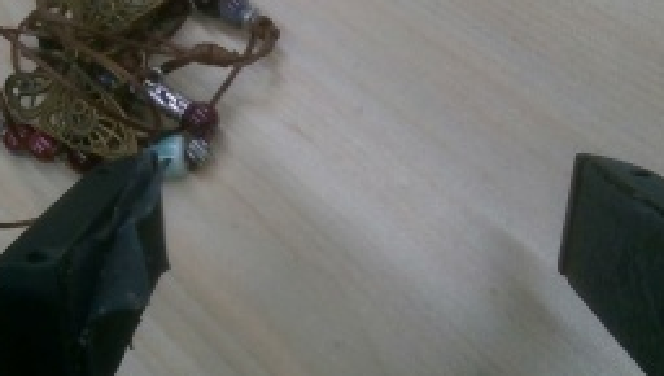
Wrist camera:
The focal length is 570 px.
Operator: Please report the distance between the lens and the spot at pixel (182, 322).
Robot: 12.1 cm.
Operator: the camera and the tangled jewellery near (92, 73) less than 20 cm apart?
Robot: Yes.
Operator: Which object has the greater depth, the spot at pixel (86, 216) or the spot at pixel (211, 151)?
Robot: The spot at pixel (211, 151).
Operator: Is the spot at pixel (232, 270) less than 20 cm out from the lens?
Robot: Yes.
